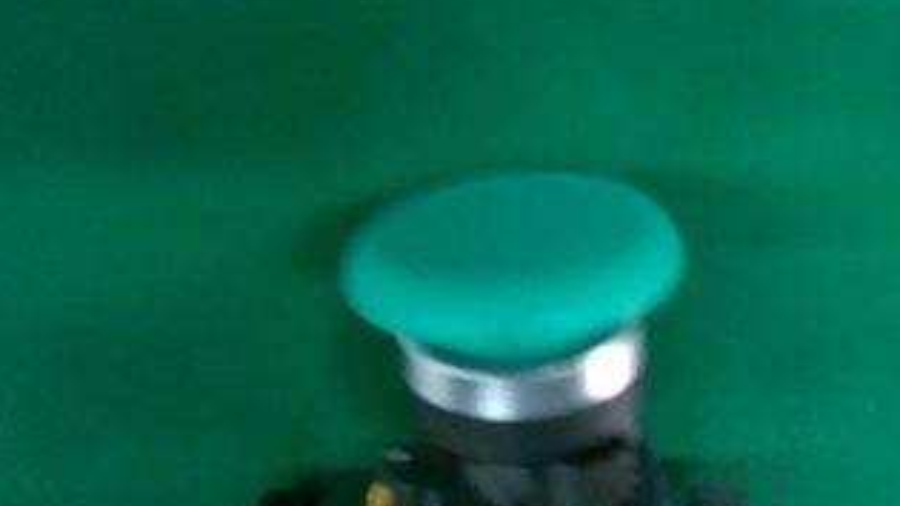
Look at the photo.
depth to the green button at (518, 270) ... 129 mm
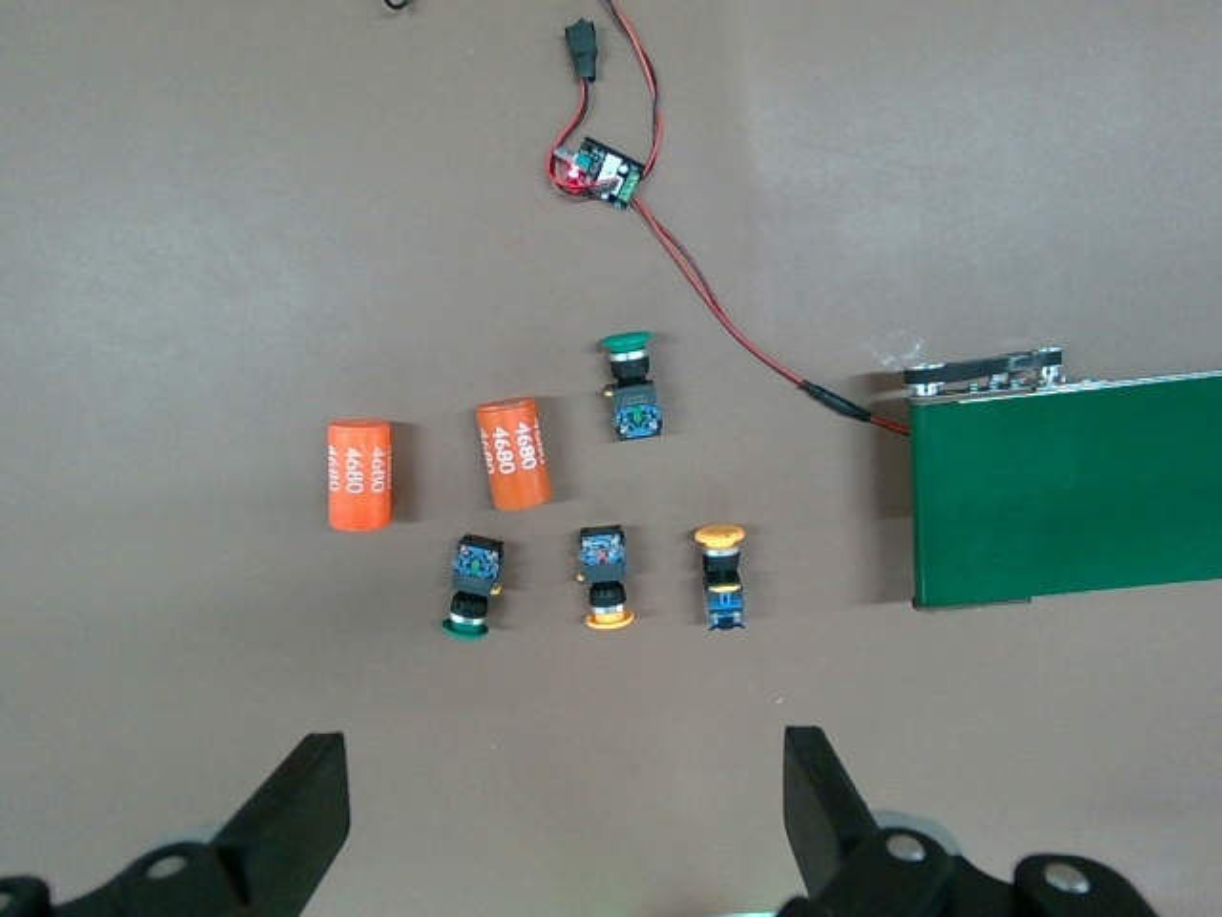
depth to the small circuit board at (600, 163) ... 537 mm
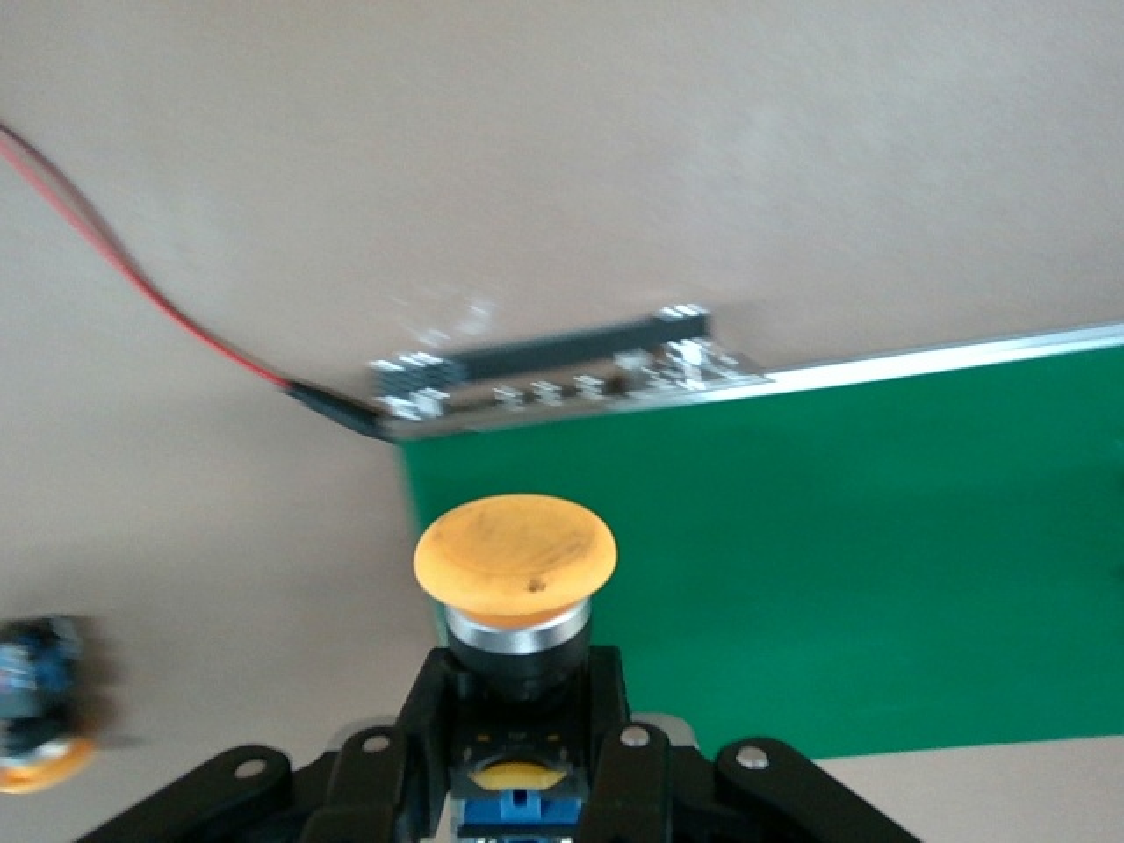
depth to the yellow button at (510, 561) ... 129 mm
